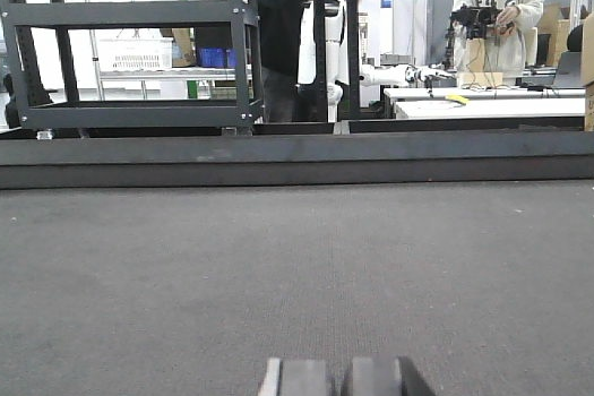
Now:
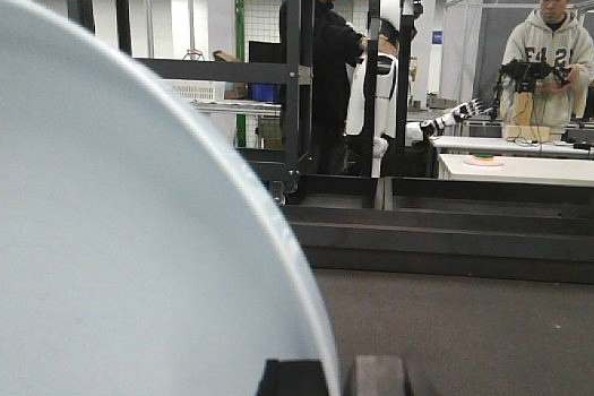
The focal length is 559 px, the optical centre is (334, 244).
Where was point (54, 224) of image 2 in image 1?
out of view
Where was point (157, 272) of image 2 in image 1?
out of view
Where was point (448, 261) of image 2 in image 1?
[407, 168]
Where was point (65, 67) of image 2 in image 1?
out of view
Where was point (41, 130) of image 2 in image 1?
out of view
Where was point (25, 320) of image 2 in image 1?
out of view
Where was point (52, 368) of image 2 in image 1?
out of view
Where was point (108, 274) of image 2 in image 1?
out of view
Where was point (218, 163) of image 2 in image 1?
moved
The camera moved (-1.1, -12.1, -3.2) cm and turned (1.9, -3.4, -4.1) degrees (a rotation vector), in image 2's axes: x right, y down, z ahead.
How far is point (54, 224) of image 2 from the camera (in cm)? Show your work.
In image 1: out of view, so can't triangulate
Estimated depth ≈ 14.2 cm
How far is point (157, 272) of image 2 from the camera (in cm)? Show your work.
In image 1: out of view, so can't triangulate
Estimated depth ≈ 13.8 cm
